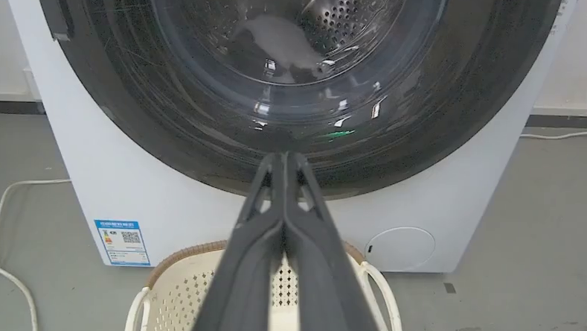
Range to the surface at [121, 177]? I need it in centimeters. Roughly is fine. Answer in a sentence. The surface at [121, 177] sits 51 centimeters from the camera.
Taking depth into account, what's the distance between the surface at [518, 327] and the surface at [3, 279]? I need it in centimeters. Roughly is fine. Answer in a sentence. The vector from the surface at [518, 327] to the surface at [3, 279] has a length of 89 centimeters.
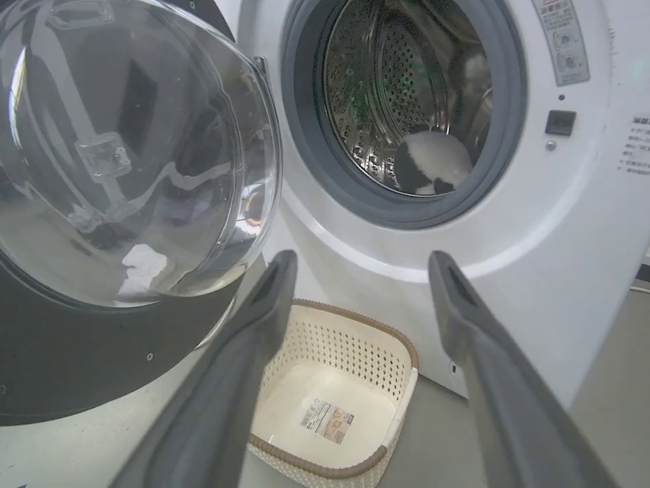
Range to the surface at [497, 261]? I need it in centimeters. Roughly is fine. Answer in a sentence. The surface at [497, 261] sits 39 centimeters from the camera.
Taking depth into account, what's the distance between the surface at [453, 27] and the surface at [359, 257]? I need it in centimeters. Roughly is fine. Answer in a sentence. The vector from the surface at [453, 27] to the surface at [359, 257] has a length of 49 centimeters.
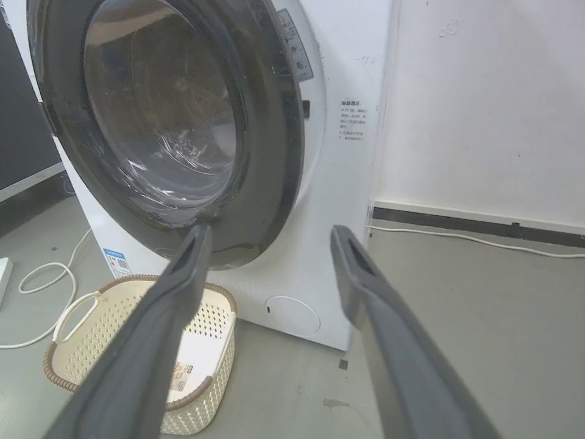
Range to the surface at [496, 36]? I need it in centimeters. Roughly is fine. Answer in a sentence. The surface at [496, 36] sits 69 centimeters from the camera.
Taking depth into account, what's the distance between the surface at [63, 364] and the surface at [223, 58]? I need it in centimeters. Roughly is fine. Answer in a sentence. The vector from the surface at [63, 364] to the surface at [223, 58] has a length of 55 centimeters.
